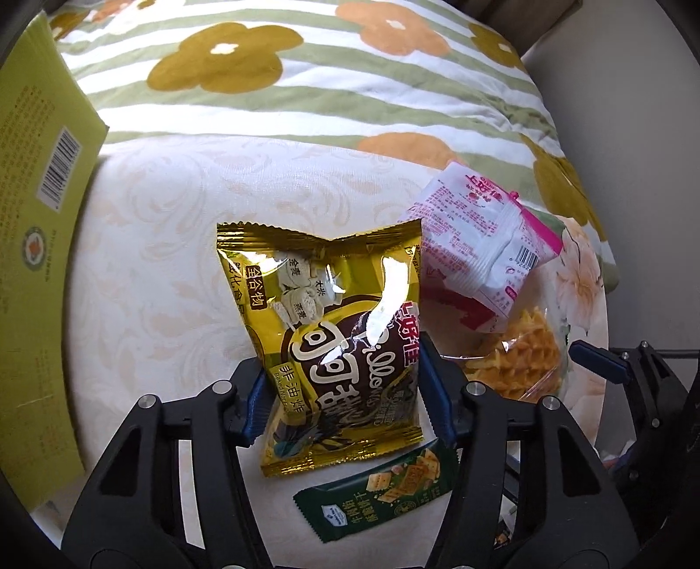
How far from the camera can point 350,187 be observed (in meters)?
0.150

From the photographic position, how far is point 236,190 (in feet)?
0.439

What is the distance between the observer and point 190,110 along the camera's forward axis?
311 mm

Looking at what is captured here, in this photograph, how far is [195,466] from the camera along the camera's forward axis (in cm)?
4.2

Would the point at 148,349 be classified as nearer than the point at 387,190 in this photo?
Yes

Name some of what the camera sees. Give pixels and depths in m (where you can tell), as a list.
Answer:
- gold bag [332,350]: 0.087 m
- box [35,241]

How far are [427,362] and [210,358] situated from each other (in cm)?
10.0

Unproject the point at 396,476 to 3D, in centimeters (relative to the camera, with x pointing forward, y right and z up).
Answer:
(11.3, 2.6, -11.5)

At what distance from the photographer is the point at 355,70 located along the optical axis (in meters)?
0.404

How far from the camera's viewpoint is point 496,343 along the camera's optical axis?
0.425 feet

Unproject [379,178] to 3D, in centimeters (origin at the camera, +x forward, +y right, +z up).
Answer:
(15.7, 1.8, 5.3)

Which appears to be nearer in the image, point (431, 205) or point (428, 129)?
point (431, 205)

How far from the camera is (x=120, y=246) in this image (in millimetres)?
111

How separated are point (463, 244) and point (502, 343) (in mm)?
63

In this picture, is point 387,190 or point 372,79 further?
point 372,79

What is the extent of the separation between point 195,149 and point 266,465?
0.181 meters

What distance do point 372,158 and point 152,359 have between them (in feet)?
0.580

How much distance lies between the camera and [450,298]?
0.420ft
